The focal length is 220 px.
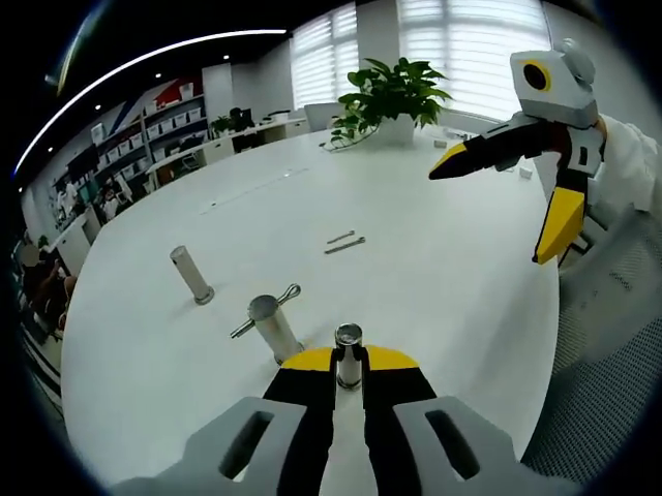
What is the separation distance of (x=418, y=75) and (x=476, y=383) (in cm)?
86.8

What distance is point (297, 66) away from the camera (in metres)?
2.87

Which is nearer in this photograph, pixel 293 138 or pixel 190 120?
pixel 293 138

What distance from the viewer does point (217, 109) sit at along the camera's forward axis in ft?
11.46

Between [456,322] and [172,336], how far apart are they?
278mm

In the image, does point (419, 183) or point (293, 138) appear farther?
point (293, 138)

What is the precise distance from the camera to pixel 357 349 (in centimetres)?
10.5

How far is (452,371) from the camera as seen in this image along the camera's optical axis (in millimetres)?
134

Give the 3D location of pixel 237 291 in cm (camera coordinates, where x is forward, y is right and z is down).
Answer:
(21.2, -11.5, 4.2)

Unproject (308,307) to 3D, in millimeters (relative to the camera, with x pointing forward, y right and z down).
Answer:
(195, -33, 50)

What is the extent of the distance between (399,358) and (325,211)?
0.28 m

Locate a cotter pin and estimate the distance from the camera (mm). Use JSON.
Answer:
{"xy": [286, 299], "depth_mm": 128}

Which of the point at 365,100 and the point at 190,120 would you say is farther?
the point at 190,120

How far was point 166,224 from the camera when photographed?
365 mm

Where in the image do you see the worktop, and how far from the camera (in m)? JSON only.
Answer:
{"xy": [434, 311], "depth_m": 0.181}

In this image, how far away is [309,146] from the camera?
2.595 ft

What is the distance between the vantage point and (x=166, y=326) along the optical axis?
6.72 inches

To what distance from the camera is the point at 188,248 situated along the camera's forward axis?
28.3cm

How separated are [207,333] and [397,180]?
424 millimetres
